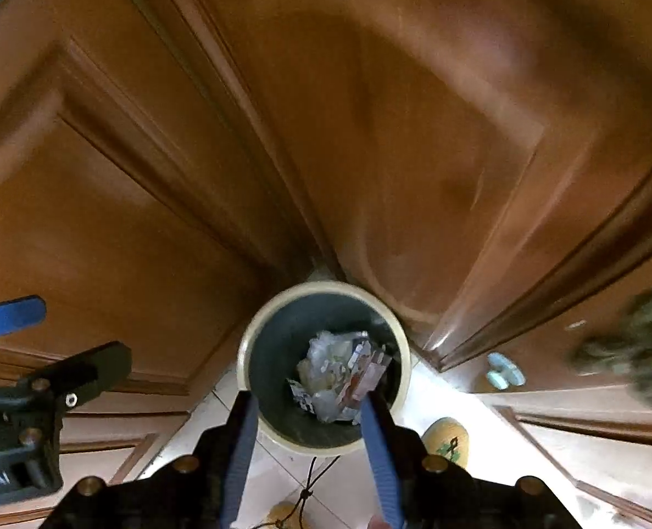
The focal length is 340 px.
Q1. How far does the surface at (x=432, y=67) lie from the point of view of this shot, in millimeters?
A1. 88

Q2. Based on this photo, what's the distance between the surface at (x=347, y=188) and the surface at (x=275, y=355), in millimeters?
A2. 375

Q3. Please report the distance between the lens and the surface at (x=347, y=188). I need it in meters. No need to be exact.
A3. 0.24

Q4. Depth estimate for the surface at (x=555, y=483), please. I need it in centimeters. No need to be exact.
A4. 46

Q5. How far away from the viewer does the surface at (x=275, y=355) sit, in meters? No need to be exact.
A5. 0.54

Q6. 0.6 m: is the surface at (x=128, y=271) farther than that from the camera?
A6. nope

